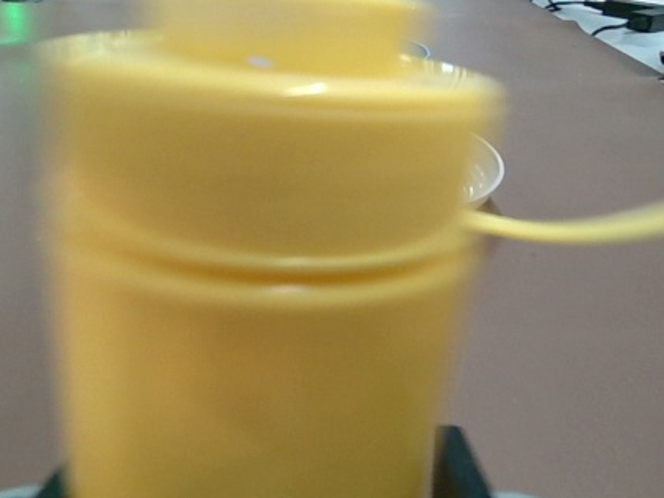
**I need to know if point (608, 475) is closer than 50 cm to the camera. (yes/no)**
Yes.

**How far into the scene is point (49, 256), counting from the camera (centimeters)? A rough figure will do.**
34 cm.

**Checking: how far is point (171, 287) from my camera right now (centimeters)? A rough figure will do.**
9 cm.

**quick q: point (83, 329) under 20 cm from the cam? (yes/no)**
Yes.

